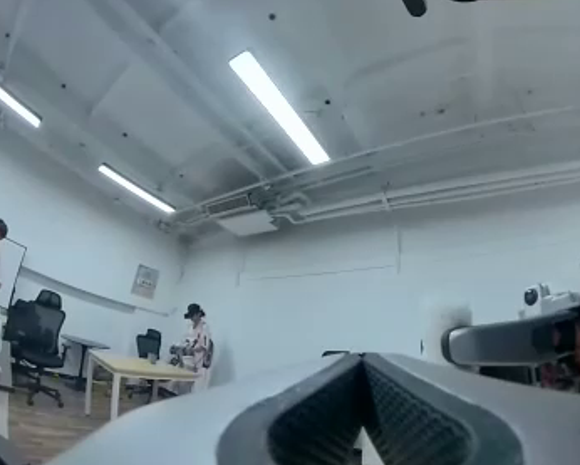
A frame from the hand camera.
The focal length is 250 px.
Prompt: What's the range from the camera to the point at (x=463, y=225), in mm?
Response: 2595 mm

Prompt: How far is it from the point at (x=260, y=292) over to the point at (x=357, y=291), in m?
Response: 1.591 m

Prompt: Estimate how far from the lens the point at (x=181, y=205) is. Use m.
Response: 4.734 m

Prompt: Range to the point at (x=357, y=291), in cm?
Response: 308.5 cm

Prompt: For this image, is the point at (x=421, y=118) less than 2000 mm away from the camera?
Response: No

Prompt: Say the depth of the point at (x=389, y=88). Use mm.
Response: 2471 mm

